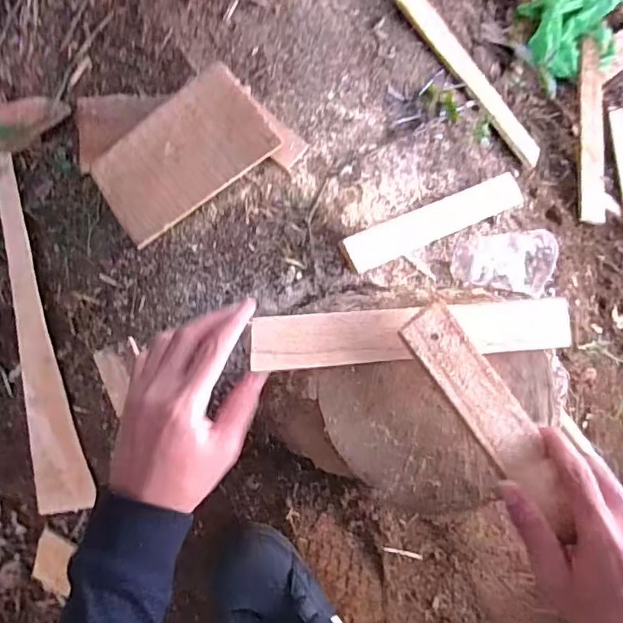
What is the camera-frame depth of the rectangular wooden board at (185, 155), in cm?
55.4
